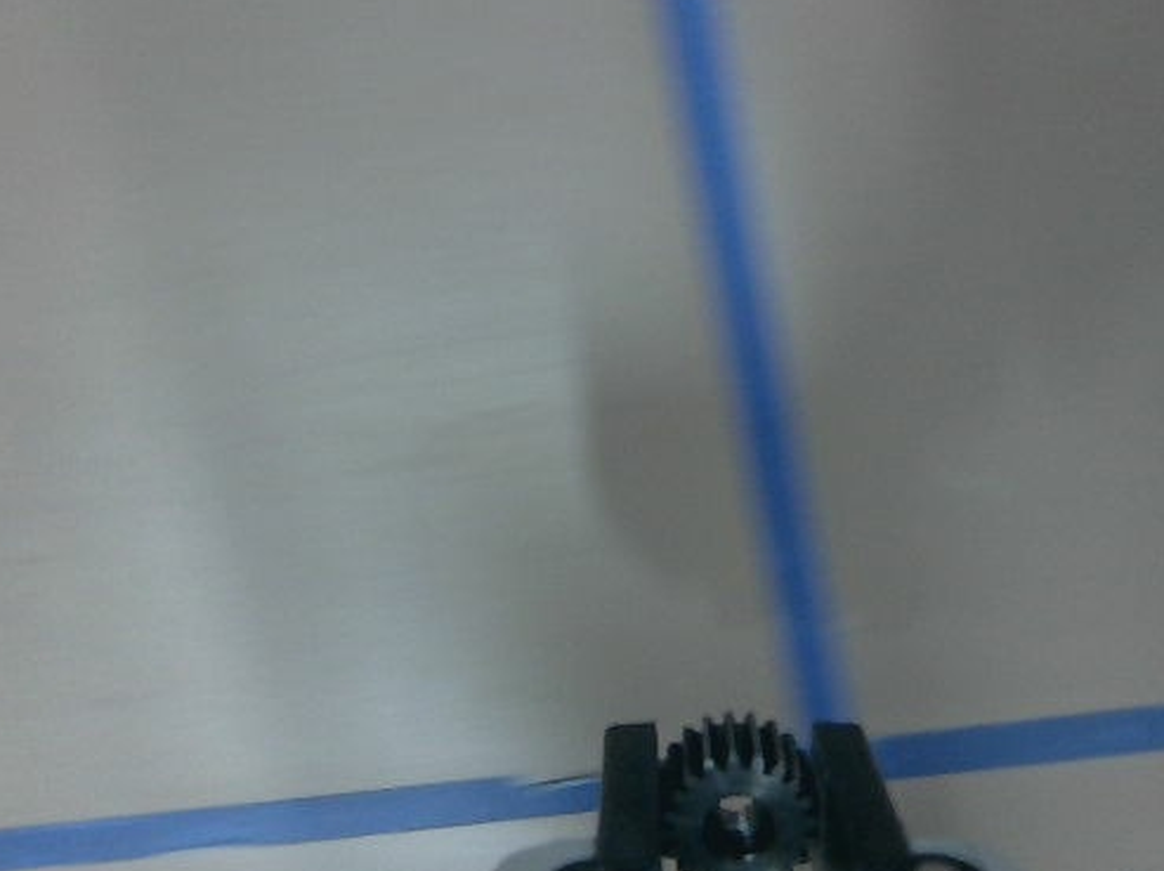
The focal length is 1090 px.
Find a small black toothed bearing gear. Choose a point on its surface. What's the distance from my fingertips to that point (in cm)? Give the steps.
Where the fingertips would meet: pixel (733, 793), depth ≈ 16.0 cm
Small black toothed bearing gear: pixel (740, 810), depth ≈ 14.5 cm
Forward = object depth − fingertip depth = 14.5 − 16.0 = -1.5 cm
Right of the fingertips ≈ 0.0 cm
Down from the fingertips ≈ -0.3 cm
Straight-line distance = √(forward² + right² + down²) = √((-1.5)² + 0.0² + (-0.3)²) = 1.5 cm
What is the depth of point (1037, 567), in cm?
20.8
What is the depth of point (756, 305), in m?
0.200
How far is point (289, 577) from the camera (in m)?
0.215
